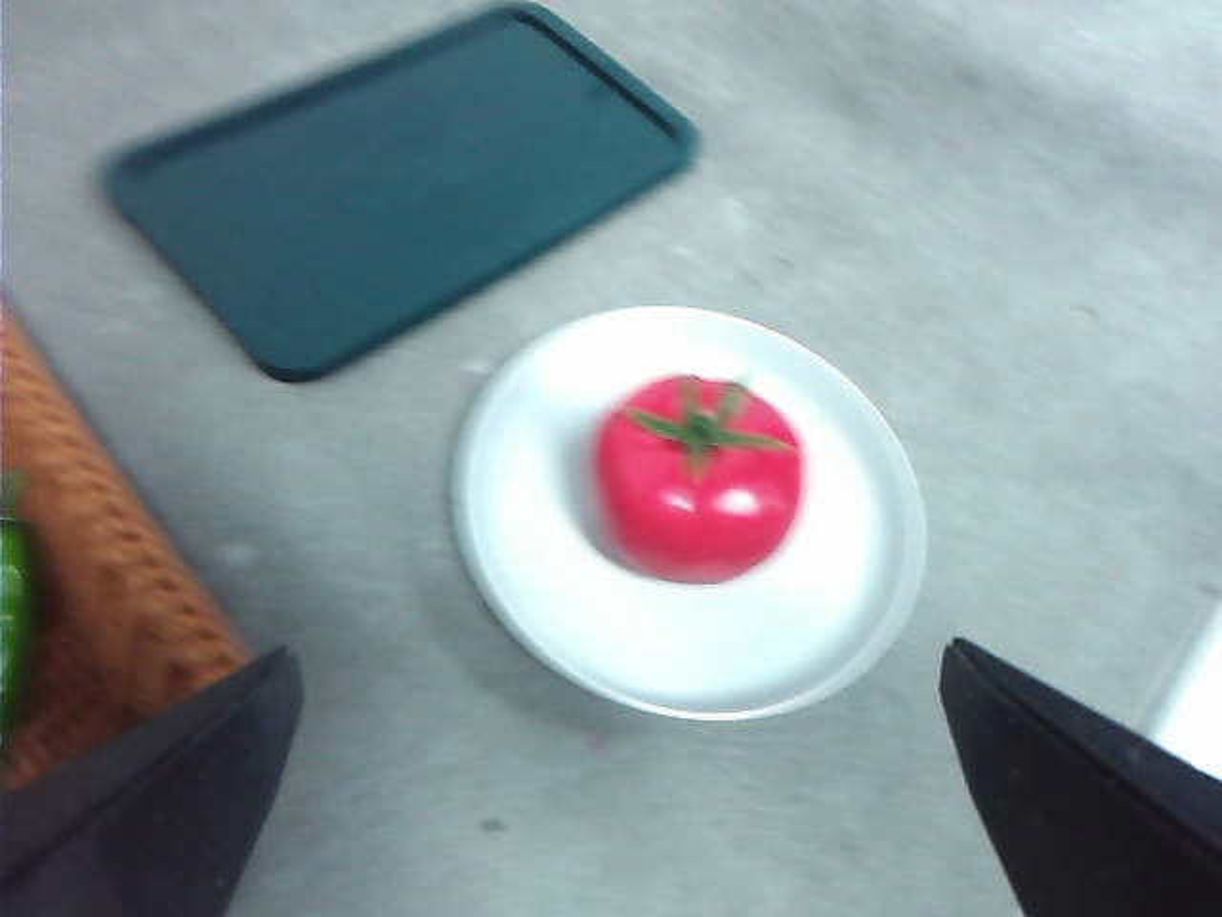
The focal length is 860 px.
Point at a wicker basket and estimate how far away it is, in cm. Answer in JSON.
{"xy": [134, 635], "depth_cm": 25.4}
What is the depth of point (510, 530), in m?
0.340
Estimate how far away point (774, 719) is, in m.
0.322
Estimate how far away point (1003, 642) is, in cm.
35.3
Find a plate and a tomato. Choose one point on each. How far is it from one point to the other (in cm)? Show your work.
Plate: at (757, 644), depth ≈ 33.2 cm
Tomato: at (697, 459), depth ≈ 29.9 cm
Difference across the image ≈ 7.5 cm
Depth difference = 33.2 - 29.9 = 3.3 cm
Straight-line distance = √(difference across the image² + depth difference²) = √(7.5² + 3.3²) = 8.2 cm
